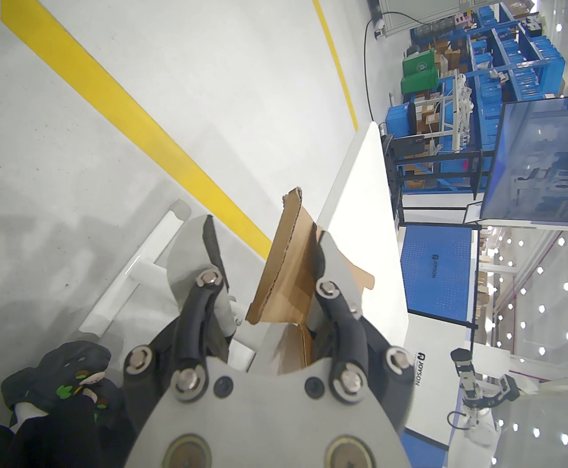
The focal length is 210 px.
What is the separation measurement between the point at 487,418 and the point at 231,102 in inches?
53.76

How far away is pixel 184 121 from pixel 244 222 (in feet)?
1.45

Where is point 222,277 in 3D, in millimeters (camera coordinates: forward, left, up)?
(96, 22, -18)

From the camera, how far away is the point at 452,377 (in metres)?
2.36

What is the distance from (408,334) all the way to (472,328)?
754mm

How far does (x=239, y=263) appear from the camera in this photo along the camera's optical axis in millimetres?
938

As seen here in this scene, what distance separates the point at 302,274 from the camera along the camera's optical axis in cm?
13.1

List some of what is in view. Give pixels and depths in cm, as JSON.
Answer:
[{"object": "carton", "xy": [289, 260], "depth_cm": 12.3}]

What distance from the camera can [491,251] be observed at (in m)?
3.34

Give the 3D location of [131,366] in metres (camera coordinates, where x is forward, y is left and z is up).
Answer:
(0.067, 0.046, -0.043)

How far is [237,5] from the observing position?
2.642 feet

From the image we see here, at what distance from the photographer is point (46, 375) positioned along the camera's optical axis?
14.31 inches

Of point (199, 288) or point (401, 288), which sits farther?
point (401, 288)

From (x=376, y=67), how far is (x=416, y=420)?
4.09 m

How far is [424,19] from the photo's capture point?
6.328 ft

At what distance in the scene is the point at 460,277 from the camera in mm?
2900

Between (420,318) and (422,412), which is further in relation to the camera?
(420,318)

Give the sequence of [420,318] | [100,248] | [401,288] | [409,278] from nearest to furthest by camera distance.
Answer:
[100,248] → [401,288] → [420,318] → [409,278]
